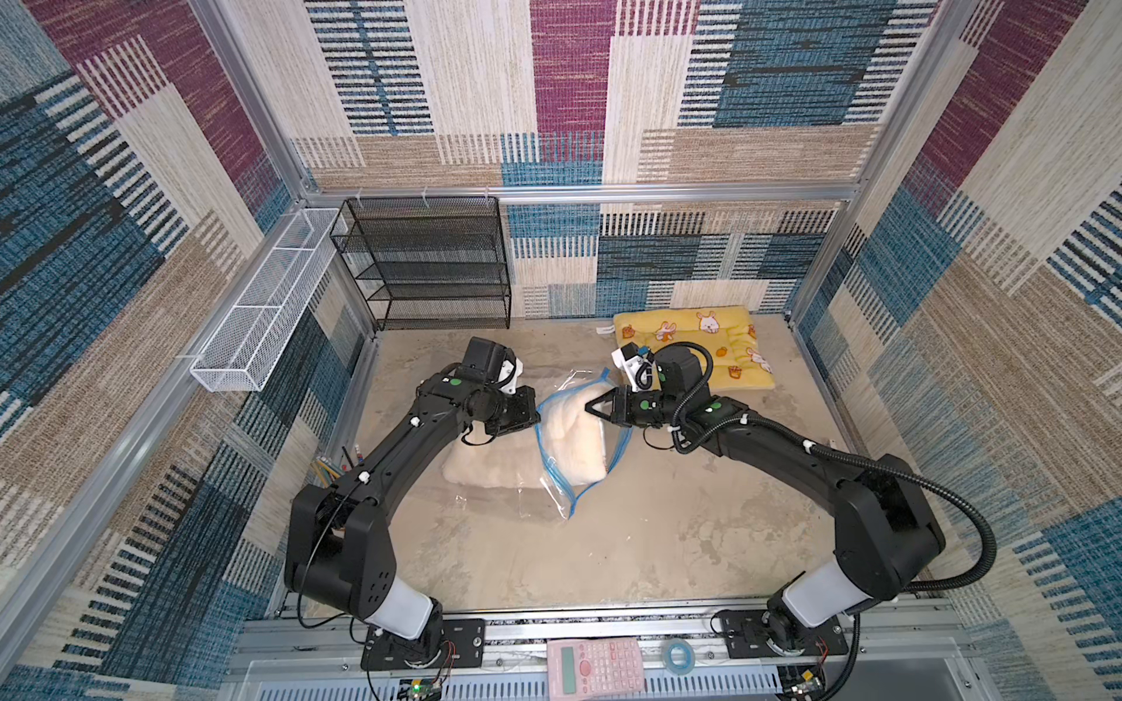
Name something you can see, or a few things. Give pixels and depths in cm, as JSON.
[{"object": "white wire mesh basket", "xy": [246, 348], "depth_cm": 71.9}, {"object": "pink calculator", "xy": [576, 668], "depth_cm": 71.5}, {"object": "black wire mesh shelf", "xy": [421, 263], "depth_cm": 110.8}]
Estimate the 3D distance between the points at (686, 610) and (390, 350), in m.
0.935
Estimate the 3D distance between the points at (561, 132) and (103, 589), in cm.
97.3
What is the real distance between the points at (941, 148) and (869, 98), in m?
0.161
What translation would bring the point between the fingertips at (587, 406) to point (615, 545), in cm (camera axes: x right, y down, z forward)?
5.6, 27.1, 3.0
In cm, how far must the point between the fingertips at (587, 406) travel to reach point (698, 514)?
32.4
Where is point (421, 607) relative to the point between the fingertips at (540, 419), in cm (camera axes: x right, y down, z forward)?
-15.7, 24.0, -22.1
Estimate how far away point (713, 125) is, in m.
0.865
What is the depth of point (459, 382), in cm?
62.6
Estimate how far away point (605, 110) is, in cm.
83.7
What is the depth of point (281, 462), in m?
0.878
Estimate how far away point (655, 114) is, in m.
0.844
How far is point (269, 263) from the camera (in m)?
0.807
